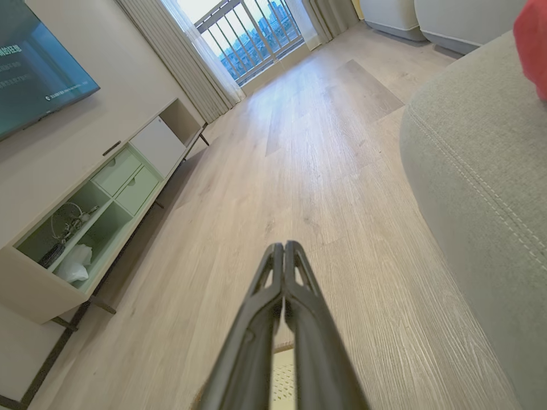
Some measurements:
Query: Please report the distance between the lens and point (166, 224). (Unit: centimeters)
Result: About 178.8 cm.
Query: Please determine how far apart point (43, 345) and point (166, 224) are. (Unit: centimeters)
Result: Somewhere around 82.0 cm.
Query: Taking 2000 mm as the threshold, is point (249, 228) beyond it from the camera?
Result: no
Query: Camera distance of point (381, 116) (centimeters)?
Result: It's about 118.7 cm away.
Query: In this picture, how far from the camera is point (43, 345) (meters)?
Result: Close to 1.305 m.
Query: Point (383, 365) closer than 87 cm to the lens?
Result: yes
